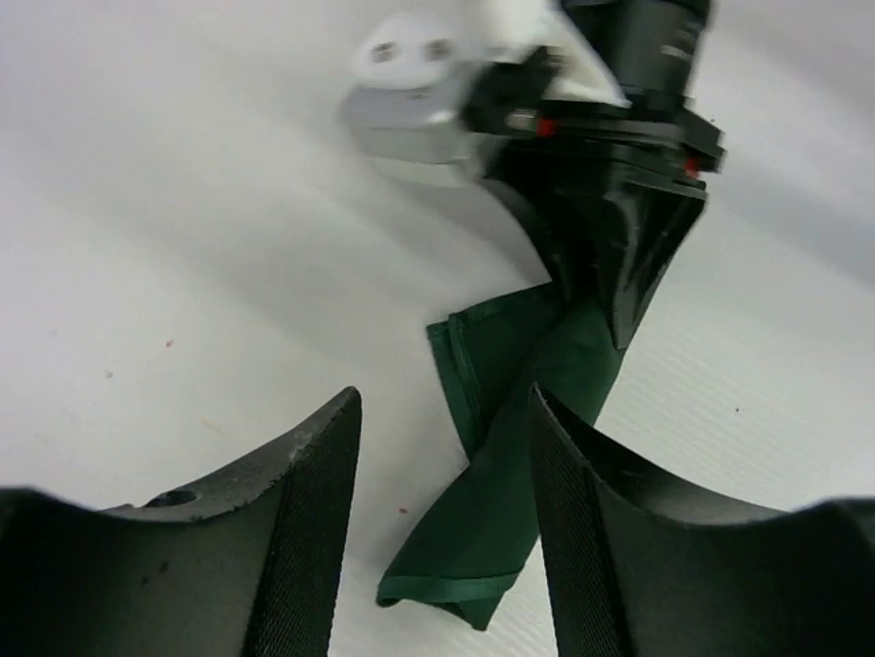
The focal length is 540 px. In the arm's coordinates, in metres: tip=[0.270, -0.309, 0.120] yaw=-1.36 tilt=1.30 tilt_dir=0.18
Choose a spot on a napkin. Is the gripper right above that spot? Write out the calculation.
Napkin: at (499, 451)
Where the gripper would land: (419, 467)
Gap right in the image: about 0.032 m
Gap up in the image: about 0.003 m
Image right, in the arm's axes = (cos(yaw), sin(yaw)) = (cos(-1.36), sin(-1.36)) = (0.209, -0.978)
Image up, in the arm's axes = (-sin(yaw), cos(yaw)) = (0.978, 0.209)
Move = gap right * image right + gap up * image up = 0.032 * (0.209, -0.978) + 0.003 * (0.978, 0.209) = (0.010, -0.031) m
New position = tip + move = (0.270, -0.309) + (0.010, -0.031) = (0.280, -0.340) m
Distance to move = sqrt(0.010^2 + (-0.031)^2) = 0.033 m
Lined up (within 0.02 m)? 0.033 >= 0.02, so no
